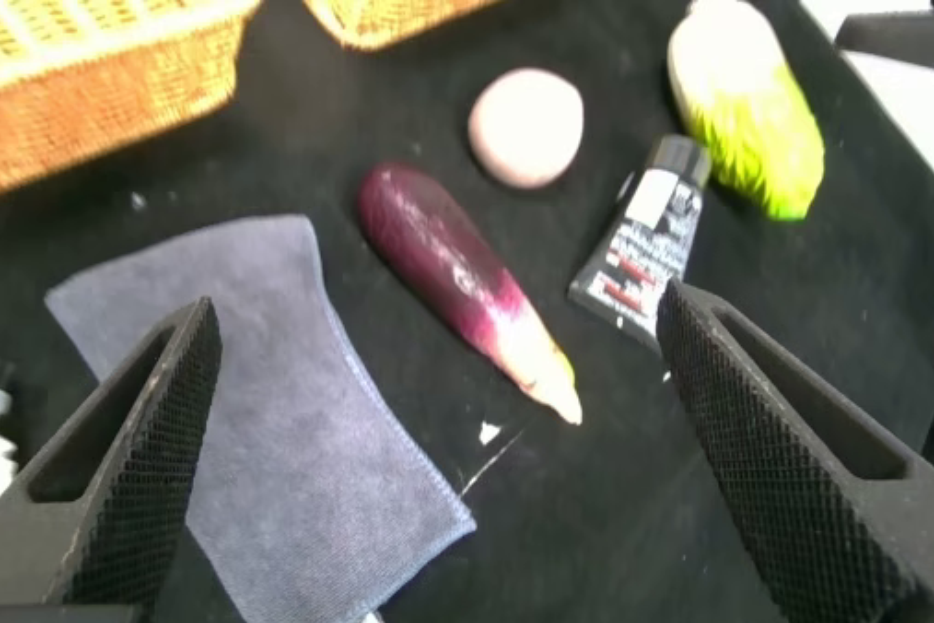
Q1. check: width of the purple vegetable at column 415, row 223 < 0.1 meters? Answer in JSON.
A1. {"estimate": true}

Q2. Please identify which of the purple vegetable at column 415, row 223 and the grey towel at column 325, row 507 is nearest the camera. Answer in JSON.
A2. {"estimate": "grey towel"}

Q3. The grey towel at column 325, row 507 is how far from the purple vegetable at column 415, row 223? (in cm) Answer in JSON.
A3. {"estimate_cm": 14.0}

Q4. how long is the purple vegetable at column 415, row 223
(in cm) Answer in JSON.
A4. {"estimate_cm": 17.0}

